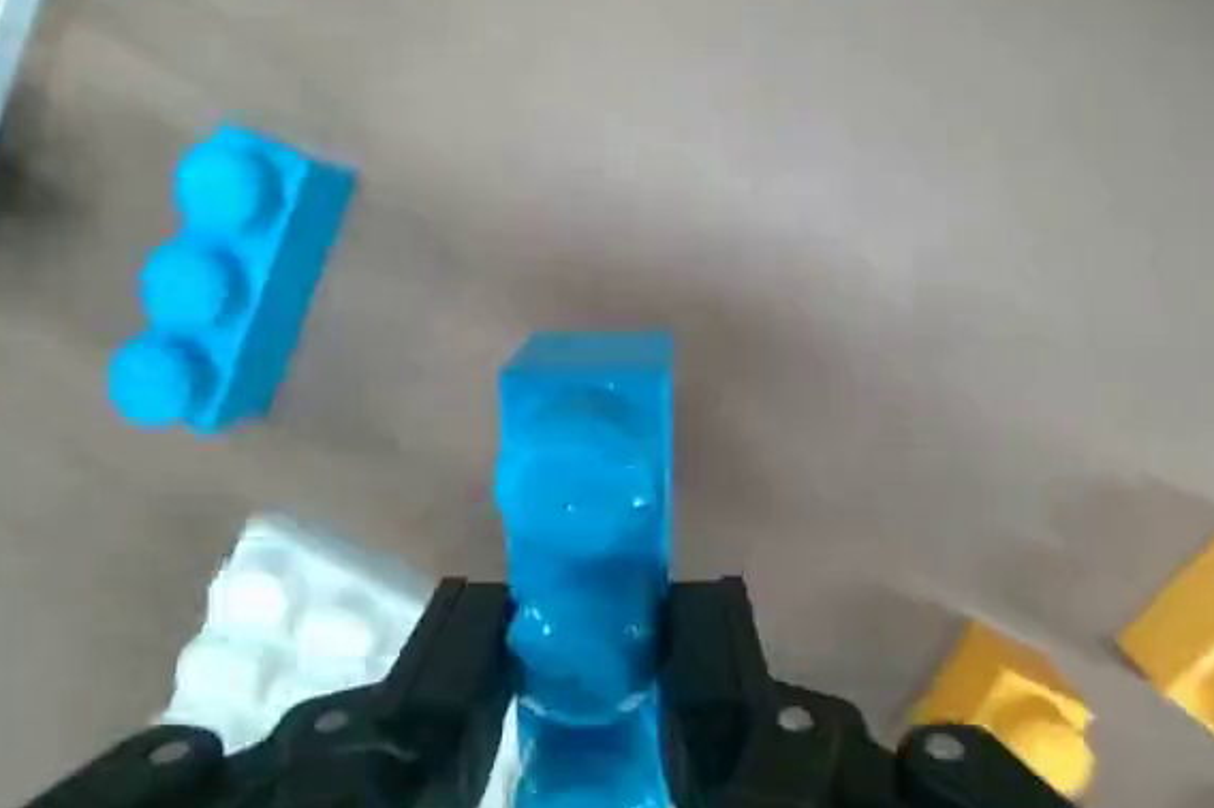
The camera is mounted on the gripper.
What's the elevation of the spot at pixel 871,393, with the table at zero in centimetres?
0.0 cm.

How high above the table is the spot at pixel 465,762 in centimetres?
19.0 cm.

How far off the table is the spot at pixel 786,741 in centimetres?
19.6 cm.

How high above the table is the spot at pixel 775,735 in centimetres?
19.5 cm.

